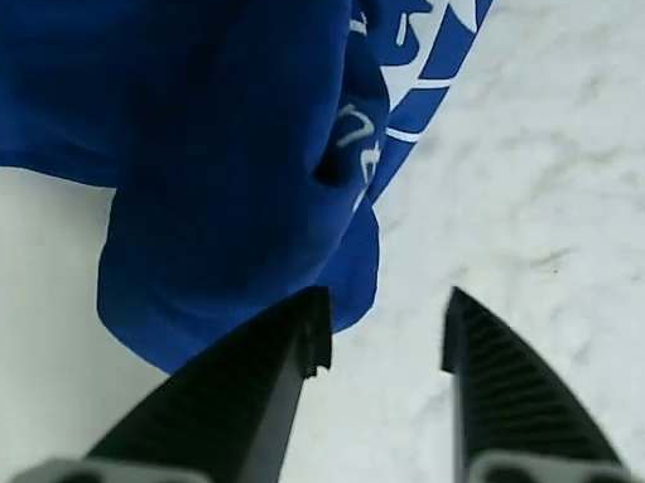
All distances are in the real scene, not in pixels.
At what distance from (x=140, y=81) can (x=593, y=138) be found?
0.165 metres

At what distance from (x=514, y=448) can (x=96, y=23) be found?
0.560ft

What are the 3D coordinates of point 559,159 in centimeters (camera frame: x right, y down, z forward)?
(9.2, -3.2, 21.5)

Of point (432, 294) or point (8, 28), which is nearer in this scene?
point (8, 28)

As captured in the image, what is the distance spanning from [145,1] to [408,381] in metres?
0.171

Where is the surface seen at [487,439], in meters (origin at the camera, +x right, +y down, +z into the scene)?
(0.025, 0.030, 0.087)

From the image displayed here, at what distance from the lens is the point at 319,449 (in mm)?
244

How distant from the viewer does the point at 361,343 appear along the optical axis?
232 mm

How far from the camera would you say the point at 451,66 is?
0.634 feet

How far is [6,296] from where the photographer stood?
0.224 meters

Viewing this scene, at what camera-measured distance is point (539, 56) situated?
0.205m

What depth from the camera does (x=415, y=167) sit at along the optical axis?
0.703 ft

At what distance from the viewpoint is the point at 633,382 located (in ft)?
0.784

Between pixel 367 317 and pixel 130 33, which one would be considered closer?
pixel 130 33

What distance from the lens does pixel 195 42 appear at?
0.599 feet

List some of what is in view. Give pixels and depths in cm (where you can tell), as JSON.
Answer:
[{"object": "blue shirt", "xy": [236, 150]}, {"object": "table", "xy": [576, 112], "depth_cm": 21.0}]

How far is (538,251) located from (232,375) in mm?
159

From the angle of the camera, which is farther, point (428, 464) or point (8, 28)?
point (428, 464)
